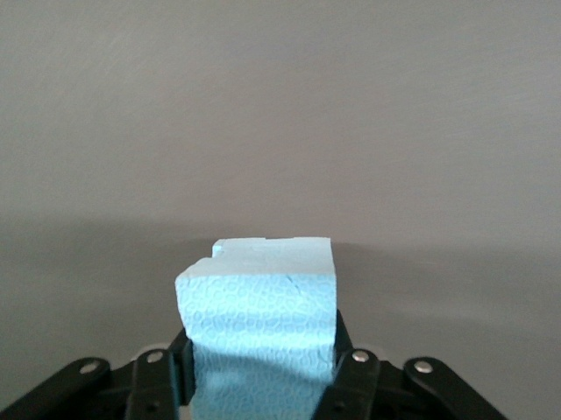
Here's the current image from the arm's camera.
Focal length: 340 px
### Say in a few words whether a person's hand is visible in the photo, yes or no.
No, none is visible

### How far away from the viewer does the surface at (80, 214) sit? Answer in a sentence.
From the lens, the surface at (80, 214) is about 0.221 m away.

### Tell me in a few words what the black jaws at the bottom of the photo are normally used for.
Gripping and holding objects

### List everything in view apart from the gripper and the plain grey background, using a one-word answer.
Block

